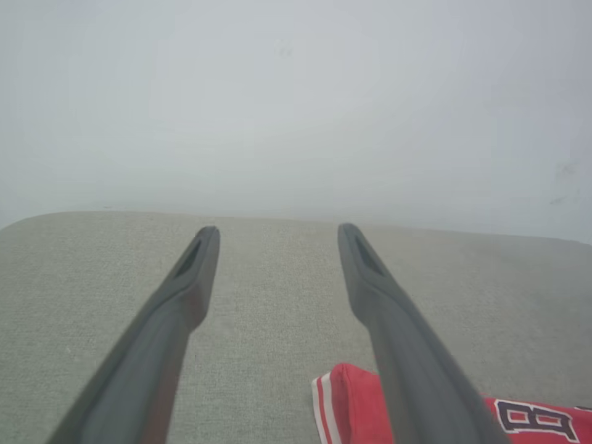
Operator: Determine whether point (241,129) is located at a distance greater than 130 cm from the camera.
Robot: No
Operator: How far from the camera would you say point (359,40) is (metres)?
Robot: 0.540
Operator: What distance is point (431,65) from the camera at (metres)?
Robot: 0.575
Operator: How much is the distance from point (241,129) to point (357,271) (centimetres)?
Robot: 56.9
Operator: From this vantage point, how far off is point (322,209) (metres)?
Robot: 0.705
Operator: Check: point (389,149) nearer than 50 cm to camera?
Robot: No
